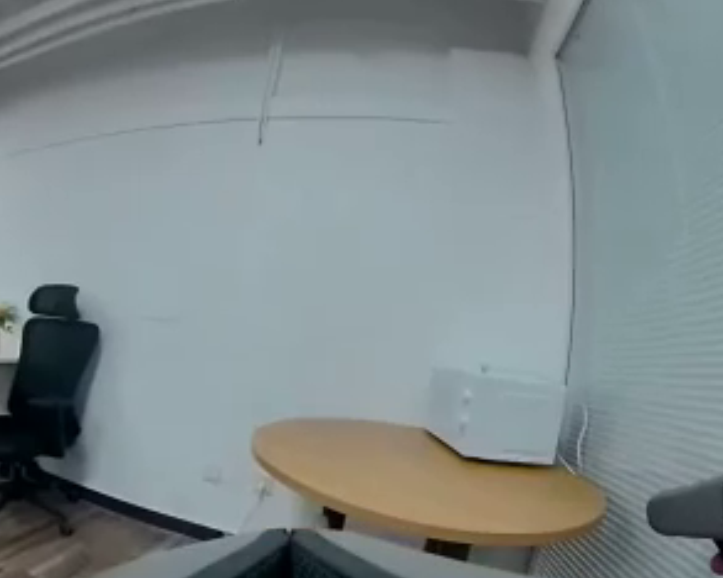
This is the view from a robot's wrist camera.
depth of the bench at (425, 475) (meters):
0.8
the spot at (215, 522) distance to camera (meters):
1.5
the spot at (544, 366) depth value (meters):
1.6
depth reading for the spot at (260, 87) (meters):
1.9
